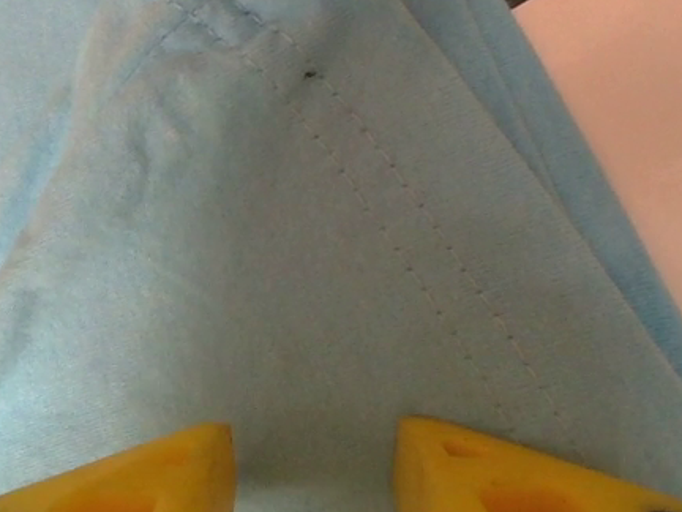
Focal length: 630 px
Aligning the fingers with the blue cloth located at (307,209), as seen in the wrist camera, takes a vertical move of 1.2 in up.
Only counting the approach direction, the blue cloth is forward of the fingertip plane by 0.8 in.
